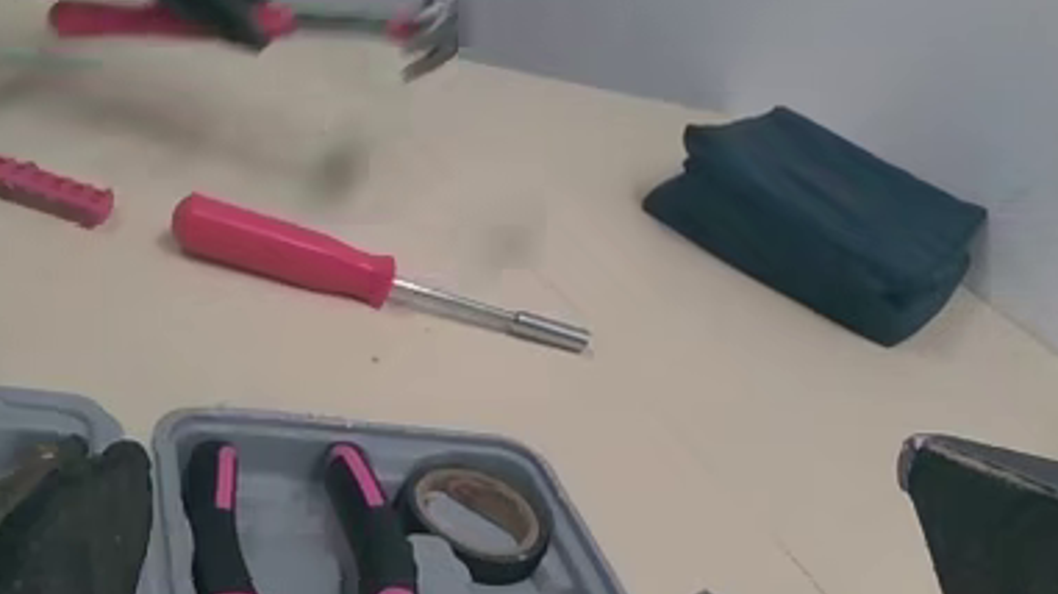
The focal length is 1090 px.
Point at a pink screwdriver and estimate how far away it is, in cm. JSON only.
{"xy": [215, 231], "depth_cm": 40.9}
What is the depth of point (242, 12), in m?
0.442
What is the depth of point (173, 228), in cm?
41.1
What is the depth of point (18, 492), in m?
0.078
